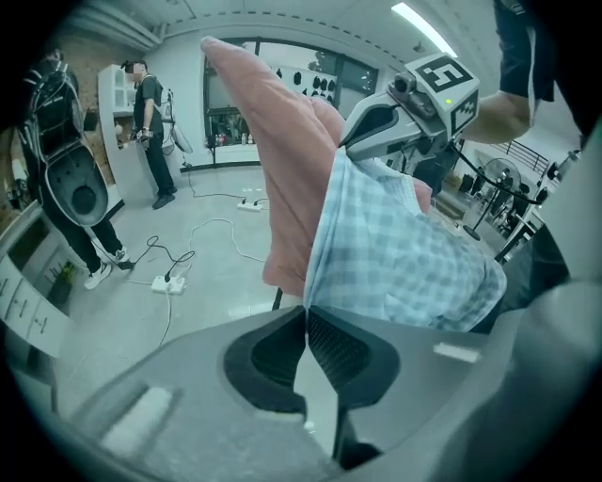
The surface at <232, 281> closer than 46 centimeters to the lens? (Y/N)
N.
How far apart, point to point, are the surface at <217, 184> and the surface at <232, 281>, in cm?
159.8 centimeters.
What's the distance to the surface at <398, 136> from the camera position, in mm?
128 millimeters.
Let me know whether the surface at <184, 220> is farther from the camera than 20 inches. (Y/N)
Y.
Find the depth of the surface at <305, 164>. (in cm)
16.7 centimeters.
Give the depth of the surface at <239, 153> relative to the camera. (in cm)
235.3 centimeters.
